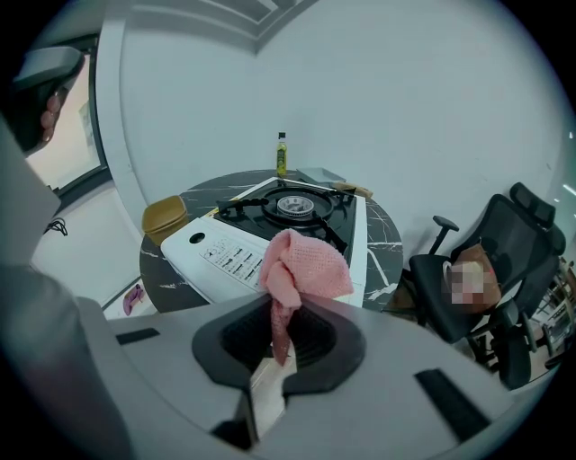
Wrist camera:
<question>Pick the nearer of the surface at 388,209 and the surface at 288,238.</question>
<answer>The surface at 288,238</answer>
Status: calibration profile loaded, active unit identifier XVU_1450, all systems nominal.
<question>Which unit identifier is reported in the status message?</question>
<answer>XVU_1450</answer>
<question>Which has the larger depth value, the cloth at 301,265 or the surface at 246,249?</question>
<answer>The surface at 246,249</answer>
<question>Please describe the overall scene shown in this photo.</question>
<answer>The photo shows a wide-angle view of a room with pale walls, in which a gas stove rests on a round, dark, marble-patterned table. A bottle with a yellowish label stands behind the stove, and a gripper with a pink cloth is in the foreground. A black office chair stands to the right of the table.</answer>
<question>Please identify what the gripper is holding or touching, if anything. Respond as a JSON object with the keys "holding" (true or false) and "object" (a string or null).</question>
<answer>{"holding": true, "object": "pink cloth"}</answer>
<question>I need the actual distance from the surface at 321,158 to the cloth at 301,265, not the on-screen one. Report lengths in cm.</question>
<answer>92.4 centimetres</answer>
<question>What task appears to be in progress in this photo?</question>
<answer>Wiping the stove with a cloth</answer>
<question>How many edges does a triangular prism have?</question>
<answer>A triangular prism has nine edges.</answer>
